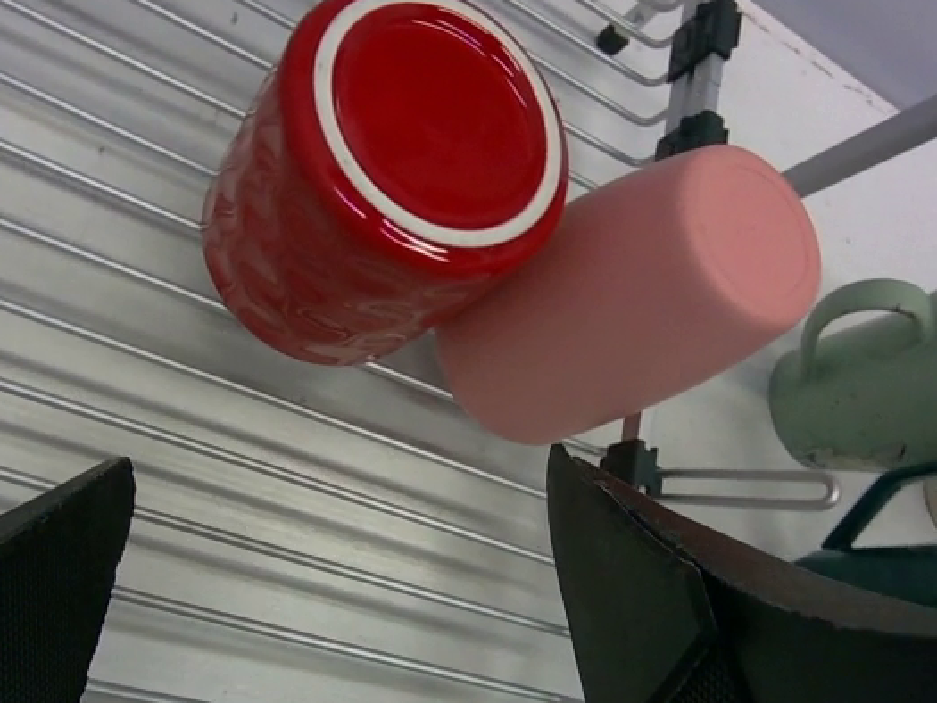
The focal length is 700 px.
A point one quarter of the way from the pink cup @ <625, 293> toward the red cup @ <386, 168> lies on which side of the pink cup @ <625, 293>, right or left? Answer: Left.
From which side of the photo should a sideways-moving cover start so that the red cup @ <386, 168> stays visible longer than the pink cup @ <625, 293>, left or right? Answer: Right.
